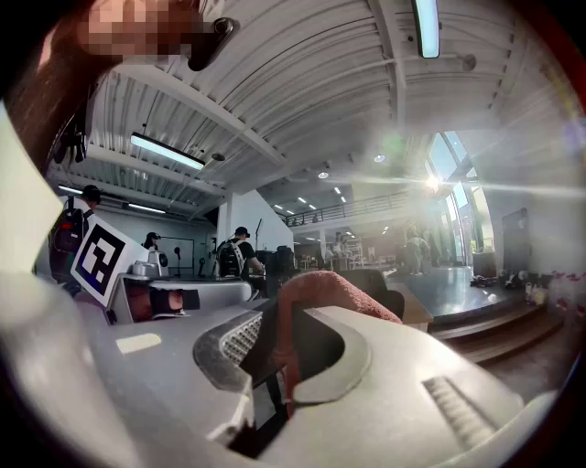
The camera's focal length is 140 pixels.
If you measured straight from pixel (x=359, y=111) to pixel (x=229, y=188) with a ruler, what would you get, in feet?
About 10.0 feet

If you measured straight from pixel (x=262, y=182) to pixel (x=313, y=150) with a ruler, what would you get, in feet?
About 3.9 feet

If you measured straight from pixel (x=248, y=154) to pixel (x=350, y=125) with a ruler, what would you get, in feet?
About 5.6 feet

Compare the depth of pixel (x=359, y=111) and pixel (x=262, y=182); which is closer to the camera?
Pixel (x=359, y=111)

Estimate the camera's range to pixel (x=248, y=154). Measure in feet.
About 7.1 feet

